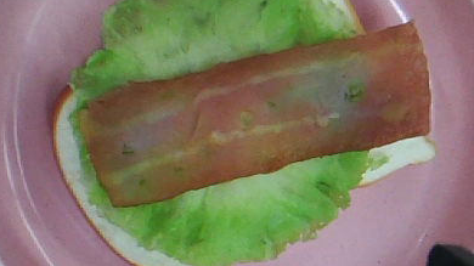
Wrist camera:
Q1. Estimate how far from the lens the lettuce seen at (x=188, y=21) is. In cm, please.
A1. 22.1 cm

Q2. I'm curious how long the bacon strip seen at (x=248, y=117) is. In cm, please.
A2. 12.7 cm

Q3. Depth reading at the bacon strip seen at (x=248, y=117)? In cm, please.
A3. 21.8 cm

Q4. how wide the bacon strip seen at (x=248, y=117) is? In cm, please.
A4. 4.3 cm

